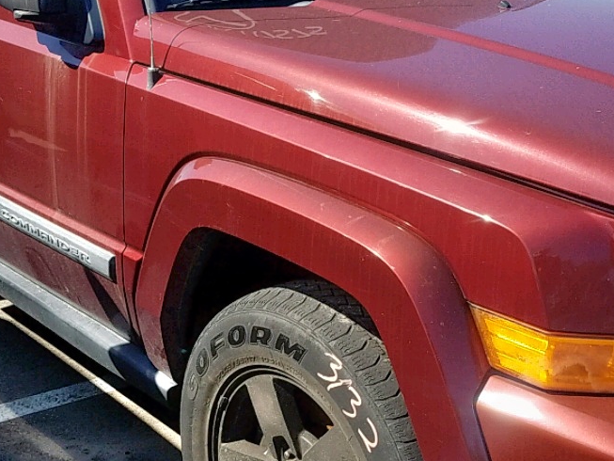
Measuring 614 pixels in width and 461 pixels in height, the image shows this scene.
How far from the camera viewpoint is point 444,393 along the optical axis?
6.92ft

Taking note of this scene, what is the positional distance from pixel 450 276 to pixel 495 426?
0.87 ft

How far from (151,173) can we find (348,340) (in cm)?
73

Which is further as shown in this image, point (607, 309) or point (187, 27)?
point (187, 27)

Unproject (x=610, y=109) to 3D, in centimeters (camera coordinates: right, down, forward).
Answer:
(54, -21, 216)

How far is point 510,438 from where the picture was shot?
2038 millimetres

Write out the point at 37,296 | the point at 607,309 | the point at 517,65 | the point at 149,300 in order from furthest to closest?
1. the point at 37,296
2. the point at 149,300
3. the point at 517,65
4. the point at 607,309

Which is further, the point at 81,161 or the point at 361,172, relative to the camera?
the point at 81,161

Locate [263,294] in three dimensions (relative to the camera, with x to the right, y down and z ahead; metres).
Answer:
(-0.09, 0.13, 2.55)

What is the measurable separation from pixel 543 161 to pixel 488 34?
0.62 m

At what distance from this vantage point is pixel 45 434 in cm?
379

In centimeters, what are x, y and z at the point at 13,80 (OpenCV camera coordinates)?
(-77, -39, 324)

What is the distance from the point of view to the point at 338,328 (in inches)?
92.1

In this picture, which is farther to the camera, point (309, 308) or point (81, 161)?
point (81, 161)

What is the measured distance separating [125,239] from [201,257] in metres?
0.28

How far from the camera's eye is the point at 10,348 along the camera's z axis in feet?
14.7

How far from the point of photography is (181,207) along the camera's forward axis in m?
2.68

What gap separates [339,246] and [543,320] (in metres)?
0.42

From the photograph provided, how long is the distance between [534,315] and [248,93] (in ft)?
2.77

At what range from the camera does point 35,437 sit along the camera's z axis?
3768 millimetres

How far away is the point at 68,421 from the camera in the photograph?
388 centimetres

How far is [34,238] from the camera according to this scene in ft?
10.9

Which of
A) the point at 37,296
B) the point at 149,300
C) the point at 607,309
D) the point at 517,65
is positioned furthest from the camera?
the point at 37,296
